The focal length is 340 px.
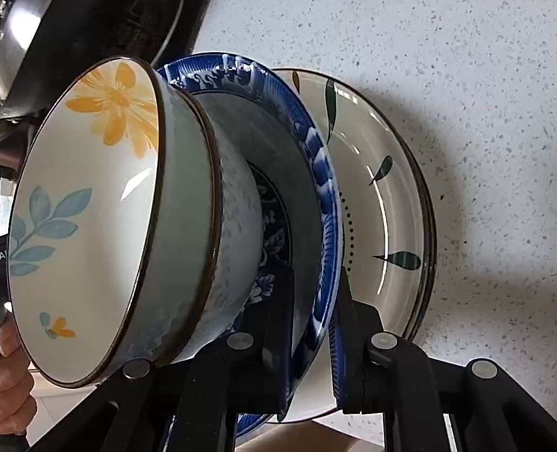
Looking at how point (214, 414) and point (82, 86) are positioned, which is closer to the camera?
point (214, 414)

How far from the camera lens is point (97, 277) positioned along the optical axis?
154 mm

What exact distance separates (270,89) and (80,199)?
11.3 cm

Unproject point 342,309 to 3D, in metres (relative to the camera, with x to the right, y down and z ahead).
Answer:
(0.018, 0.025, 0.094)

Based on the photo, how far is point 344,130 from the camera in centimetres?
16.6

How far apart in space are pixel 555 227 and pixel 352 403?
165 millimetres

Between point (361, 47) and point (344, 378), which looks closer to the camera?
point (344, 378)

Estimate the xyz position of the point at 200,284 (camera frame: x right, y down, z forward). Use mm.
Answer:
(-23, 18, 97)

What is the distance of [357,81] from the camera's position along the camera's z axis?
0.740 feet

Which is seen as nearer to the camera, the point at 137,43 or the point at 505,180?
the point at 505,180

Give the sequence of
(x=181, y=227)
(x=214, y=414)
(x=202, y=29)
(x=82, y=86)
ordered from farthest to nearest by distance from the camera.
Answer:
(x=202, y=29)
(x=82, y=86)
(x=181, y=227)
(x=214, y=414)

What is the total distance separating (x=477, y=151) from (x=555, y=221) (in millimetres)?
67

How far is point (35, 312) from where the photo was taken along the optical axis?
125 mm

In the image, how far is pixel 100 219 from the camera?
160 millimetres

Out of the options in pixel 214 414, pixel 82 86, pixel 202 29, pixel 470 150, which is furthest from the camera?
pixel 202 29

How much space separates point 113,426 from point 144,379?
0.053 ft

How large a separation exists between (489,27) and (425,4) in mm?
55

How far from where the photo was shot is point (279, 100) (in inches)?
4.94

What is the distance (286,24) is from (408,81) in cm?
13.8

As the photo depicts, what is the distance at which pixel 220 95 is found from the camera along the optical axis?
14.7 cm

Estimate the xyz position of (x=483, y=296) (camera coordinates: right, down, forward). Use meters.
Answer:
(0.119, 0.045, 0.167)

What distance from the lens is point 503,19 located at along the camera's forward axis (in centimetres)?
16.2

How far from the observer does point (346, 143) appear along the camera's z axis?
6.58 inches
